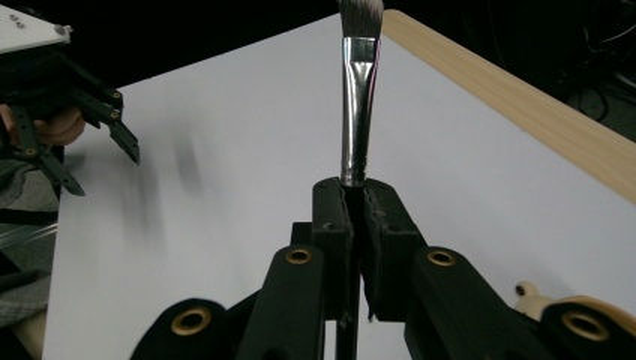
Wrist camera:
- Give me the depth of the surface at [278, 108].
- 44.5 cm or so.
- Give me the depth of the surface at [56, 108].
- 30.2 cm or so.
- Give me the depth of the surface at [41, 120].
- 30.5 cm or so.
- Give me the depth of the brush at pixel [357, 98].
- 9.2 cm or so.
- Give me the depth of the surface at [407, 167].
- 34.6 cm or so.
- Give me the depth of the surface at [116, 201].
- 37.6 cm or so.
